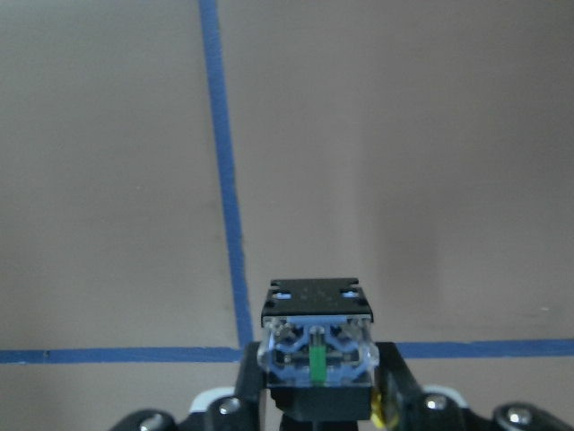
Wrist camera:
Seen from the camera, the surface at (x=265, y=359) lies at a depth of 0.126m.
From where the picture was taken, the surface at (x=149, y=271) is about 0.256m away.
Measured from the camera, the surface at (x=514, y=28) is 0.206m away.
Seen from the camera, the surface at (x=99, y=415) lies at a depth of 0.277m.
